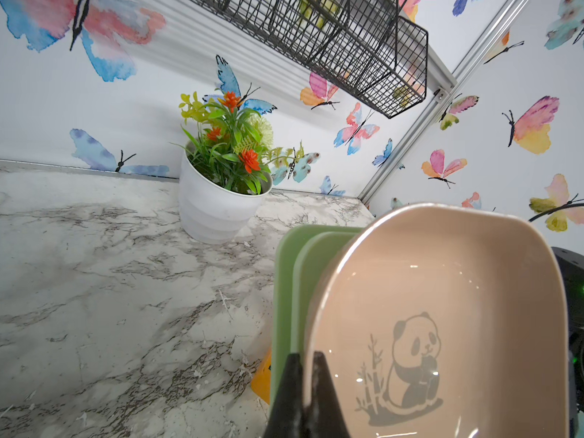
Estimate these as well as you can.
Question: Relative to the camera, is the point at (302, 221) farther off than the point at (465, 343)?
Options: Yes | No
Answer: Yes

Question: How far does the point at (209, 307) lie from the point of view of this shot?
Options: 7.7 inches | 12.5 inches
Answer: 12.5 inches

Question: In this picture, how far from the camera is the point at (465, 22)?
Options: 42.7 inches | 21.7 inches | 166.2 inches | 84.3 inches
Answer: 21.7 inches

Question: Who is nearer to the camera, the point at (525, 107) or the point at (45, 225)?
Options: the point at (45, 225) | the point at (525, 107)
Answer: the point at (45, 225)

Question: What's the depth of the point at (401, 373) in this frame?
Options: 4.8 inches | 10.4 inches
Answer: 4.8 inches

